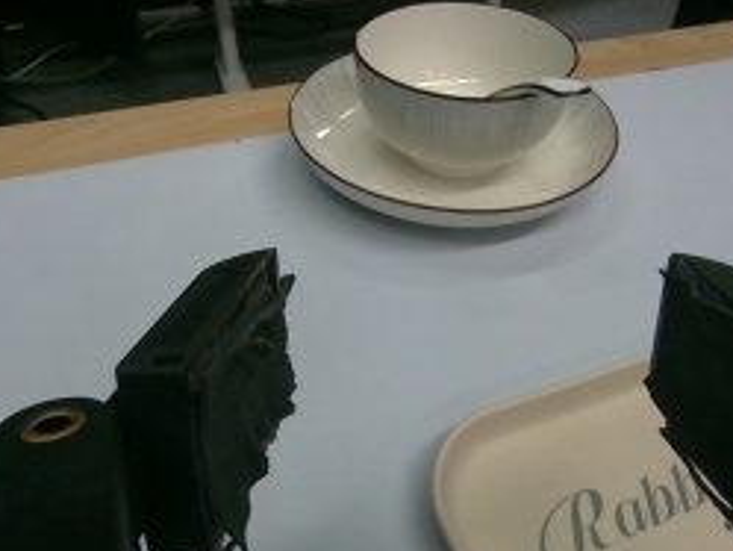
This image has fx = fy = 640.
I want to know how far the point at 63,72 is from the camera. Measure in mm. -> From the lens, the point at 63,72 is about 1815 mm away.
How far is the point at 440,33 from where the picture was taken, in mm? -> The point at 440,33 appears at a camera distance of 364 mm.
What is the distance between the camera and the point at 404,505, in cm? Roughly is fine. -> The point at 404,505 has a depth from the camera of 22 cm.
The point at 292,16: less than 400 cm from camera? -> Yes.
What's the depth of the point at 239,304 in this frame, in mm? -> In camera coordinates, the point at 239,304 has a depth of 88 mm.
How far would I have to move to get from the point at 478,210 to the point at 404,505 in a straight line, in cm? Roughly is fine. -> The distance of the point at 478,210 from the point at 404,505 is about 13 cm.
